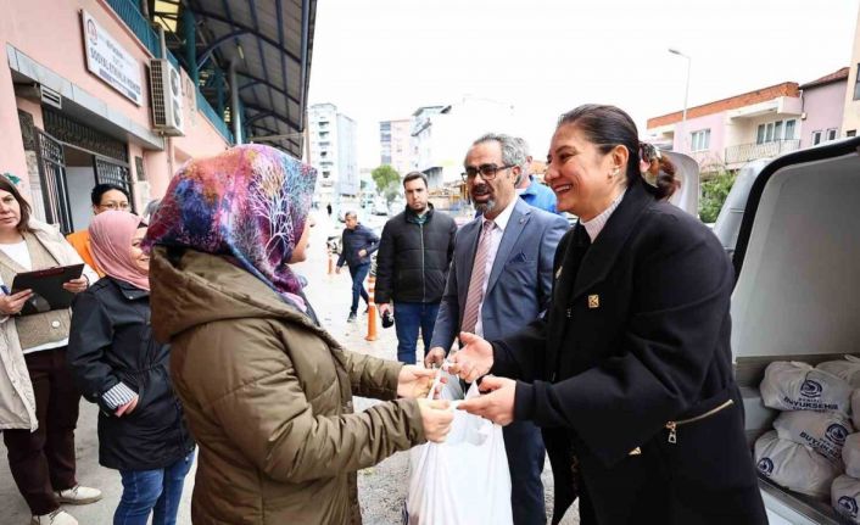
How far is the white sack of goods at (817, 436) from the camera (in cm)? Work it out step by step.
Opposite edges: (779, 414), (844, 443)
Actual size ≈ 33.8 cm
Size in the image = √((844 − 779)² + (443 − 414)²) = 71 px
Focal length ≈ 440 px
Depth = focal length × actual size / size in the image = 440 × 33.8 / 71 = 209.5 cm
